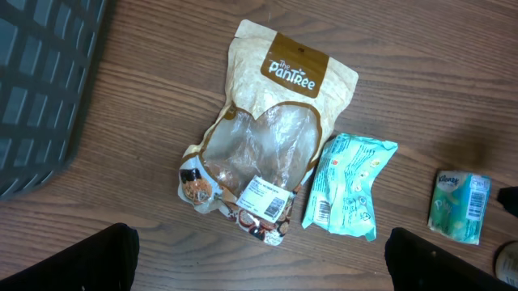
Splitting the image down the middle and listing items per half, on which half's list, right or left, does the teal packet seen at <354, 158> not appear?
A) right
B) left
B
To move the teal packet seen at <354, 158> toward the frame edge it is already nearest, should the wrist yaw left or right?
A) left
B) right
A
